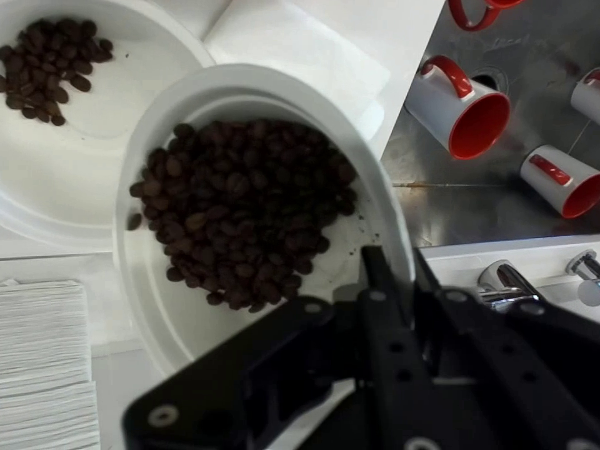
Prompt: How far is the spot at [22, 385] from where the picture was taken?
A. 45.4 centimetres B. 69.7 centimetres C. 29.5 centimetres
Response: C

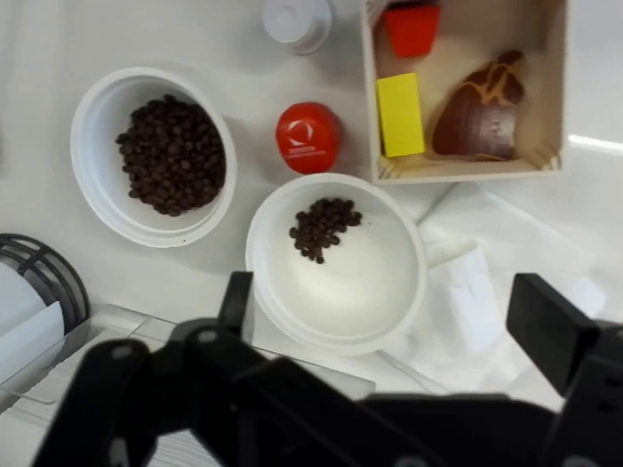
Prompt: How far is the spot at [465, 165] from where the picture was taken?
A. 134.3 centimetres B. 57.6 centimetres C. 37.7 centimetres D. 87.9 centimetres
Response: C

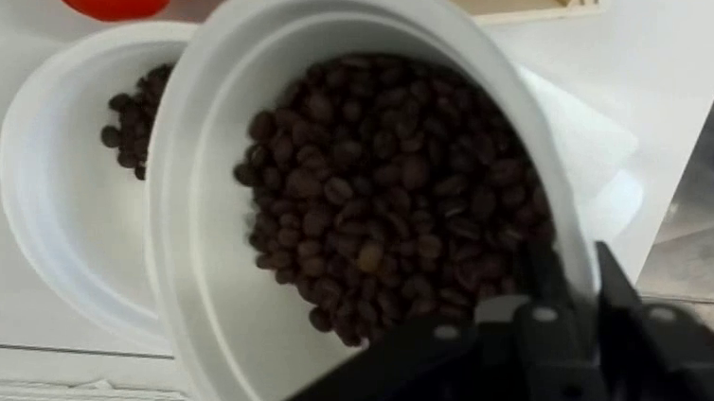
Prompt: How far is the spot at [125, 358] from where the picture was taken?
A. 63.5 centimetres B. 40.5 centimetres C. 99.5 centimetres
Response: B

